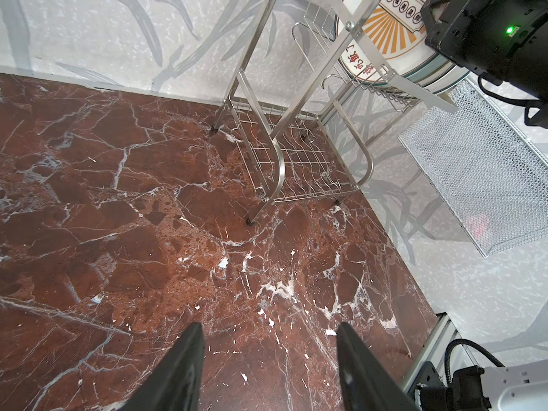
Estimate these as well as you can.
Which is nearest the camera out of the point at (546, 361) and the point at (187, 75)? Reply in plain English.
Looks like the point at (546, 361).
Depth-wise, the point at (70, 344) or the point at (65, 88): which comes first? Reply in plain English.
The point at (70, 344) is the nearer one.
Please tell me the depth of the point at (495, 263) as seen from the camera. Reply in plain English.
It's roughly 23.9 in from the lens.
